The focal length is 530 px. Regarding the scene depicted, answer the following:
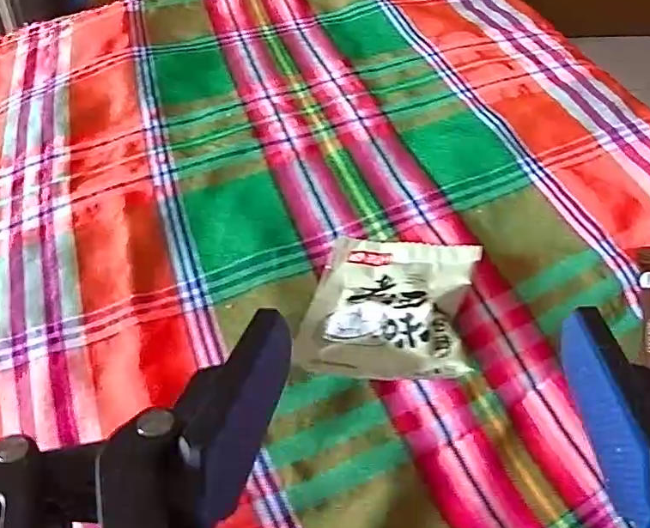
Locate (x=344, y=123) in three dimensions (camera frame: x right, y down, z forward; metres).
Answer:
(0.009, -0.068, 0.251)

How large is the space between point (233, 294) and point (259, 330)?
89 mm

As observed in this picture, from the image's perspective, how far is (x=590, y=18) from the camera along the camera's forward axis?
1.139 meters

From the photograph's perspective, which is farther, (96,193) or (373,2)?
(373,2)

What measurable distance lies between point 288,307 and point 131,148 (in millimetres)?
118

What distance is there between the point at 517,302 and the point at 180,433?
0.479 ft

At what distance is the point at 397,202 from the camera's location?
222 millimetres

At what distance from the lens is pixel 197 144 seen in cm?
24.6

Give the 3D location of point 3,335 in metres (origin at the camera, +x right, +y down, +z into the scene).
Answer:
(-0.131, 0.033, 0.184)

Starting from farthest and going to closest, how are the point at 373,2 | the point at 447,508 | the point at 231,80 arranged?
the point at 373,2 > the point at 231,80 > the point at 447,508

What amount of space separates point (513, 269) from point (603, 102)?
136 mm

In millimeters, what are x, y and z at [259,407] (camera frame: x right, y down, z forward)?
(-13, 28, 101)

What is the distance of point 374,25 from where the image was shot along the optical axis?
12.04 inches

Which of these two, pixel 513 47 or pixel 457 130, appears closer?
pixel 457 130

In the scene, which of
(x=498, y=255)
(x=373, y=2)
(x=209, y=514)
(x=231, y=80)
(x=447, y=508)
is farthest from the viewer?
(x=373, y=2)

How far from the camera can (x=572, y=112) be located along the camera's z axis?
0.254 m

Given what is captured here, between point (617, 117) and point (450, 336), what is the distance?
175 mm

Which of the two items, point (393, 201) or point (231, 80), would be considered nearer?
point (393, 201)

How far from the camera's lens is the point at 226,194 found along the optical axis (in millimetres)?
227

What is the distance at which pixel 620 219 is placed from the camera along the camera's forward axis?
0.208 meters

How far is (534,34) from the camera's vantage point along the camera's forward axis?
0.976 feet

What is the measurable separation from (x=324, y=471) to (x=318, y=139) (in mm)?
152

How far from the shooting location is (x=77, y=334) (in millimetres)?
186
